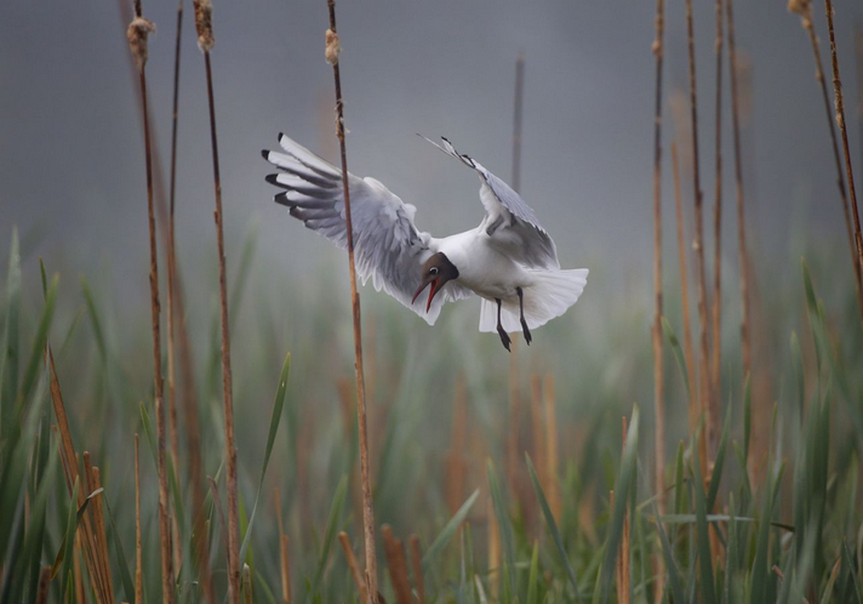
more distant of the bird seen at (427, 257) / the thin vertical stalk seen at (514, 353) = the thin vertical stalk
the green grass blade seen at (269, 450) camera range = 1.21m
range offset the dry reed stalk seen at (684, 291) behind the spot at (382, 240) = 0.42m
